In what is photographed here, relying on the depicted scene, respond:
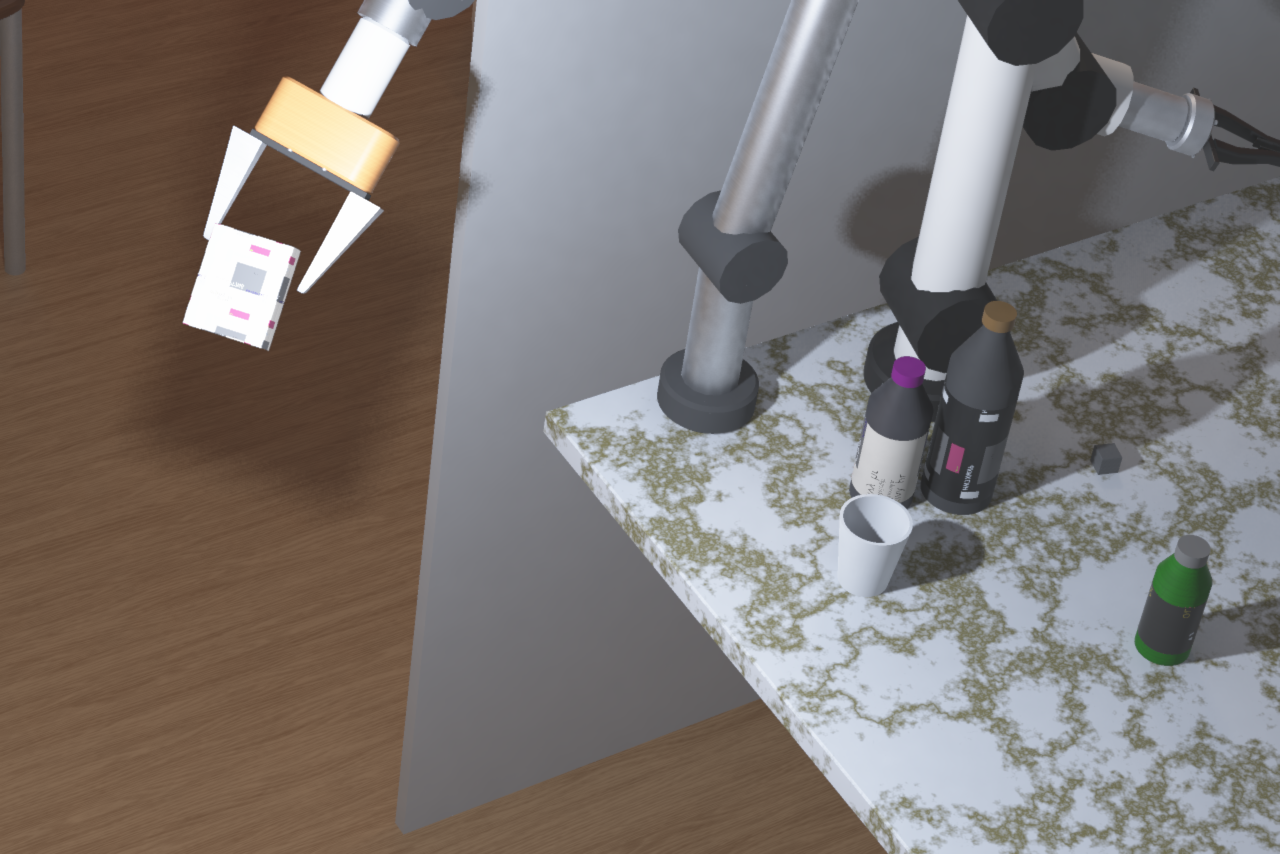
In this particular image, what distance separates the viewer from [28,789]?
145.52 inches

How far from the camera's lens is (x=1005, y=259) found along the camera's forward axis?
3.630 metres

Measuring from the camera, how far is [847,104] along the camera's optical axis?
130.22 inches

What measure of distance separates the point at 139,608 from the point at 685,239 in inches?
47.22

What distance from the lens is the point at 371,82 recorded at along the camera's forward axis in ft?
8.854

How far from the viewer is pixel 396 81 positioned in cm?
478.9

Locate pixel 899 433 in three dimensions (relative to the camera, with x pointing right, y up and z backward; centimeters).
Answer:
(24.0, -0.6, -297.5)

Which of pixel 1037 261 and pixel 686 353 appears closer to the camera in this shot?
pixel 686 353

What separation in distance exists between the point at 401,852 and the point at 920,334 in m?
1.004

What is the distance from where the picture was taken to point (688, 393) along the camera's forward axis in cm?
308.8

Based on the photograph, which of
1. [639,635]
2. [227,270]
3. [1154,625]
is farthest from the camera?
[639,635]

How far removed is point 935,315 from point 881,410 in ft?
0.453

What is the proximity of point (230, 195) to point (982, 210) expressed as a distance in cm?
72.4

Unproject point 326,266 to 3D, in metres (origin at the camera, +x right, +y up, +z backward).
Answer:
(-0.264, 0.135, -2.707)

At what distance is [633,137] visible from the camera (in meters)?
3.163

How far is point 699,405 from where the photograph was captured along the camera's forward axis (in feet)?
10.099

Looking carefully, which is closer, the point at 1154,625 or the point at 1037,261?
the point at 1154,625
